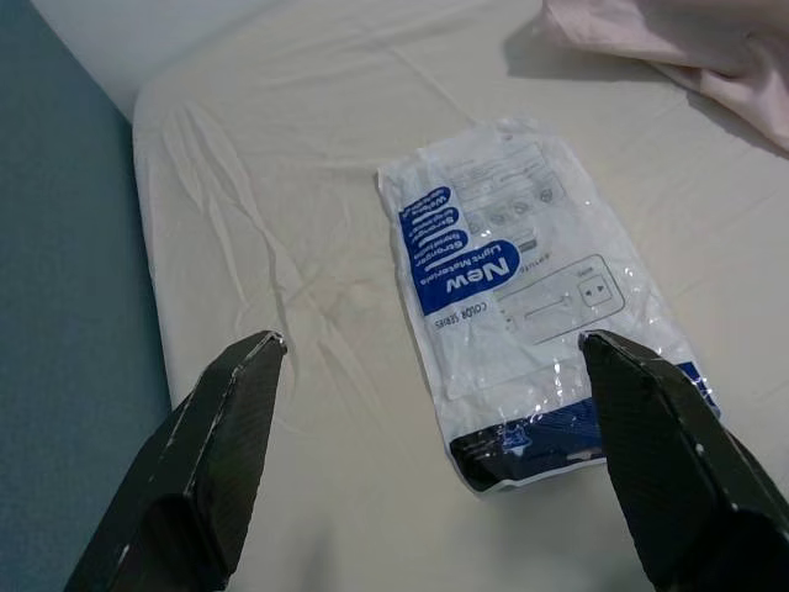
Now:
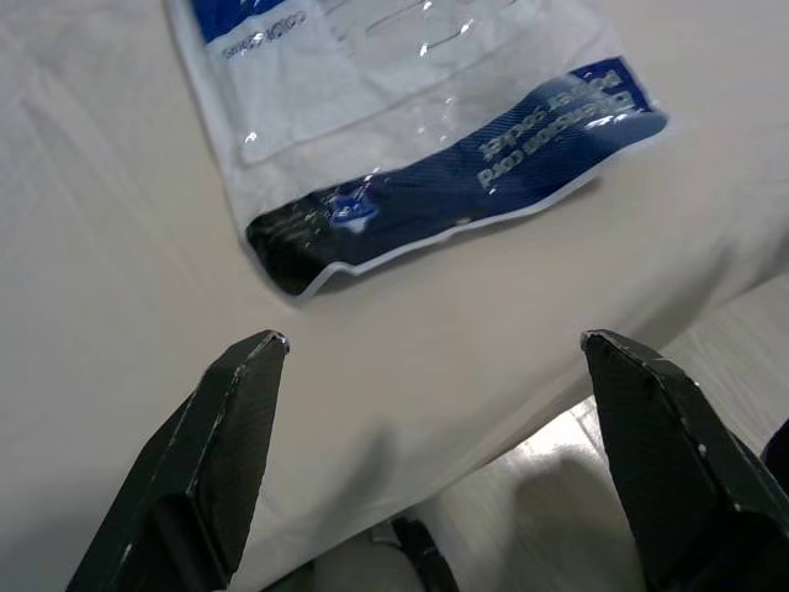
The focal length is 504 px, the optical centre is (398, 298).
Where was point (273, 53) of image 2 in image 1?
[466, 327]
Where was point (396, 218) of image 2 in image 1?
[543, 448]
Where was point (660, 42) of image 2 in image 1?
[730, 330]
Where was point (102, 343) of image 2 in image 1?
[365, 507]
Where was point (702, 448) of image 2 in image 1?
on the gripper
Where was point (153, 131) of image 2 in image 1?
[392, 370]
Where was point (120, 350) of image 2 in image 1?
[375, 513]
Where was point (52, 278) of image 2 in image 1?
[336, 460]
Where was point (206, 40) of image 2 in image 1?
[424, 313]
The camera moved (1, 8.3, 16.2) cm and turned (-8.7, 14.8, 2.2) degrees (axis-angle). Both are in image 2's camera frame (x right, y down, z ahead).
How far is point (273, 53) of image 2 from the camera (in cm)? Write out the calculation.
Same point in image 1: (466, 327)
Lens distortion: small
Without the rotation = (466, 327) rotated by (8.7, -14.8, -2.2) degrees = (334, 250)
Shift in y = 250 - 53 = 197 px
Pixels from centre = 250 - 298 = -48 px
Depth = (focal length * move down - pixels from centre * move ahead) / shift = (504 * 8.3 - (-48) * 16.2) / 197 = (4183.2 - (-777.6)) / 197 = 4960.8 / 197 = 25.2 cm
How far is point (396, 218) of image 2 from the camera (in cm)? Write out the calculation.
Same point in image 1: (543, 448)
Lens distortion: small
Without the rotation = (543, 448) rotated by (8.7, -14.8, -2.2) degrees = (410, 360)
Shift in y = 360 - 218 = 142 px
Pixels from centre = 360 - 298 = 62 px
Depth = (focal length * move down - pixels from centre * move ahead) / shift = (504 * 8.3 - 62 * 16.2) / 142 = (4183.2 - 1004.4) / 142 = 3178.8 / 142 = 22.4 cm
